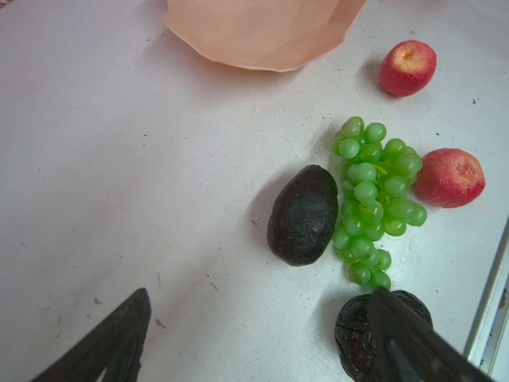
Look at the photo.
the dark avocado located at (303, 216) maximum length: 88 millimeters.
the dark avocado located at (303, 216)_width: 53 millimeters.
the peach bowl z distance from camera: 331 millimeters.
